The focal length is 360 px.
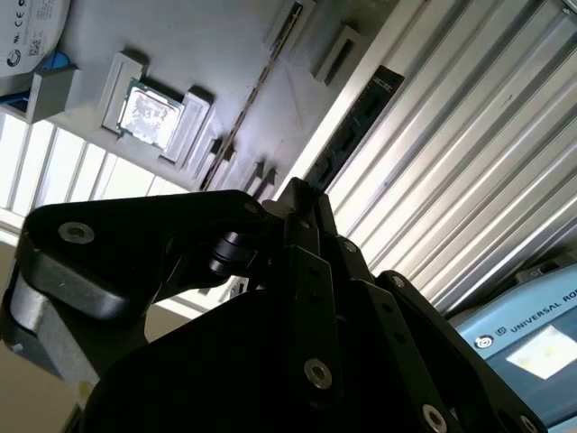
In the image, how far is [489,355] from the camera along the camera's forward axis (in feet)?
1.08

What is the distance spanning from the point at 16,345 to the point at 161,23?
20.9 centimetres

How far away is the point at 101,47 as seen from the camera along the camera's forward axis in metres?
0.23

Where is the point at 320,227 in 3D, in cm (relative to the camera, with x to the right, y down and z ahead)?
(1.2, 0.4, 12.9)

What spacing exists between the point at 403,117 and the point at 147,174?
19.9cm

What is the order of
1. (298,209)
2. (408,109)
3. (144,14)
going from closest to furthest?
(298,209) → (144,14) → (408,109)

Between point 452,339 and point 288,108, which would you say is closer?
point 452,339

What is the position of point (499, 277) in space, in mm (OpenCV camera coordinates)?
(200, 58, 333)

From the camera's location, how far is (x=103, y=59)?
0.23 metres

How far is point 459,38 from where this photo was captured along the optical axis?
0.23 m

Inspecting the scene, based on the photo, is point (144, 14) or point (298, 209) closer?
point (298, 209)

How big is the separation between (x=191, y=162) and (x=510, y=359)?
0.34 m

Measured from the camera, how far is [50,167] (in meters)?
0.28

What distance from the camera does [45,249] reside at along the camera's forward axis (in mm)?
66

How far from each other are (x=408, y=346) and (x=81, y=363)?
66mm

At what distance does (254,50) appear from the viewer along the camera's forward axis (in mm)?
231

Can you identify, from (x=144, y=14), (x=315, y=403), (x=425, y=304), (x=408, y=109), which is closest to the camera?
(x=315, y=403)

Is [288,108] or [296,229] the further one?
[288,108]

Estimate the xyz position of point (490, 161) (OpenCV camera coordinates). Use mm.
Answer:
(159, -42, 276)

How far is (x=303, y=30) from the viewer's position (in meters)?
0.23

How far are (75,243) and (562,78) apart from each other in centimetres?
30.8

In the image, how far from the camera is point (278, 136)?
0.853 feet
